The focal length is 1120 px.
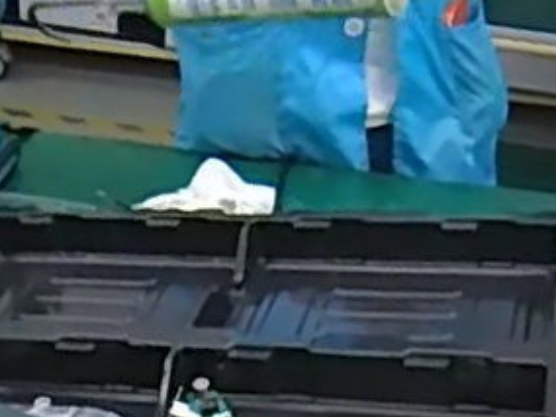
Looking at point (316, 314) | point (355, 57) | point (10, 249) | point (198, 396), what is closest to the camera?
point (198, 396)

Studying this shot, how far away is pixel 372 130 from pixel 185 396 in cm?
56.0

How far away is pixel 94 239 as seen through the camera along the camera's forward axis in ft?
2.876

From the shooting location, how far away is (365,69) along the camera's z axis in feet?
3.722

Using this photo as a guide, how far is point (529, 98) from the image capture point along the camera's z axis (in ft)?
8.881

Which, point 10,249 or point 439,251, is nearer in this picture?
point 439,251

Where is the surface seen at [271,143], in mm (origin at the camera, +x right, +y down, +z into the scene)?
(-7, -67, 1164)

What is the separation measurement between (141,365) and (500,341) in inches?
9.02

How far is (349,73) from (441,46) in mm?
104

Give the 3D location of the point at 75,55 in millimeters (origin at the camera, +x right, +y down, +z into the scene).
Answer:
(-529, -399, 2922)

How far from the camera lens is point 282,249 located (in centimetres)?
83.2

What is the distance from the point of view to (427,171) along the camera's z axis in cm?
119.9

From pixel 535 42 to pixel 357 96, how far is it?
852 mm

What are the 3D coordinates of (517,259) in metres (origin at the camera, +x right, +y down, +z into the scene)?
(0.165, 0.035, 0.776)

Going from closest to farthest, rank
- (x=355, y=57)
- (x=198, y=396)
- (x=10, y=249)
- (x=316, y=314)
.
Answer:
(x=198, y=396)
(x=316, y=314)
(x=10, y=249)
(x=355, y=57)

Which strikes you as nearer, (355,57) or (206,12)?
(206,12)

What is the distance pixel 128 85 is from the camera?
2.929 m

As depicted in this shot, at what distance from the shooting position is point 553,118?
2.785m

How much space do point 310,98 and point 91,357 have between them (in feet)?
1.640

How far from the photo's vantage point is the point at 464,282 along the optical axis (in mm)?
777

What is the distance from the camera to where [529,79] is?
2.681 metres

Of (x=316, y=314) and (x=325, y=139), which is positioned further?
(x=325, y=139)

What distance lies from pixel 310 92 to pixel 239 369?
1.623 feet
